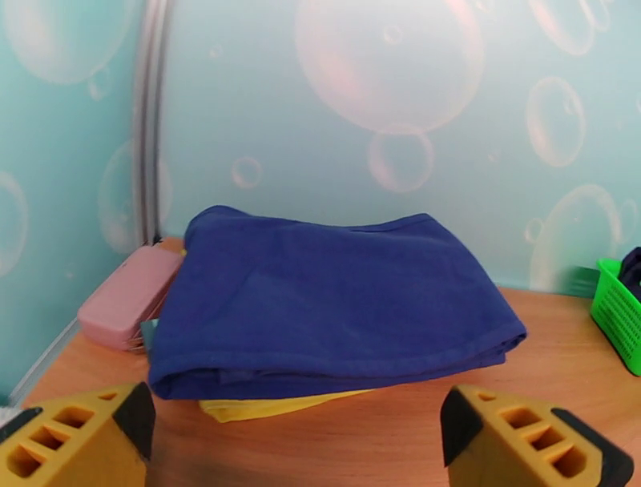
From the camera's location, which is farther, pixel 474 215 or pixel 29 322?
pixel 474 215

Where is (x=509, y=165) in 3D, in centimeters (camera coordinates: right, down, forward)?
(33.4, -13.0, 45.1)

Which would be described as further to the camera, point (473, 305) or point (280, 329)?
point (473, 305)

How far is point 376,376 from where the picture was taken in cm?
22.9

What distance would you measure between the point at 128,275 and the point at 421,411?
1.100 feet

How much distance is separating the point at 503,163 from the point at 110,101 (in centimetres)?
59.2

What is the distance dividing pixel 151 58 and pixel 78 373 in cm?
44.1

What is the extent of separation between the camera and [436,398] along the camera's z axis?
0.269 meters

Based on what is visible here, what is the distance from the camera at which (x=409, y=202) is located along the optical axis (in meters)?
0.497

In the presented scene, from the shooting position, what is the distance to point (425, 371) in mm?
238

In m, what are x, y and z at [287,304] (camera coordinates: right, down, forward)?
(-0.012, 0.049, 0.279)

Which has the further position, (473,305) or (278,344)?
(473,305)

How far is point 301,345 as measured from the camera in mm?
239

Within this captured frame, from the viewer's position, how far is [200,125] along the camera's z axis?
48.4 cm

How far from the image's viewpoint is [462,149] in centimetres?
45.4

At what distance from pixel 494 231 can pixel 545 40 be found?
36.0 centimetres

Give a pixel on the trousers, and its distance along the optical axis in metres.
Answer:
[328, 304], 0.286 metres

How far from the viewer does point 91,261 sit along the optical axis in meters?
0.390
